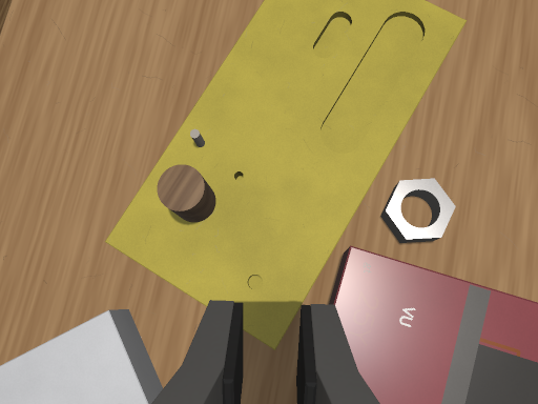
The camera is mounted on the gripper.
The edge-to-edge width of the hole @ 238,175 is 0.2 inches.
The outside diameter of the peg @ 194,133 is 0.2 inches.
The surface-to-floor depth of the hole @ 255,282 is 0.2 inches.
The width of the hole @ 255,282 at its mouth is 0.3 inches.
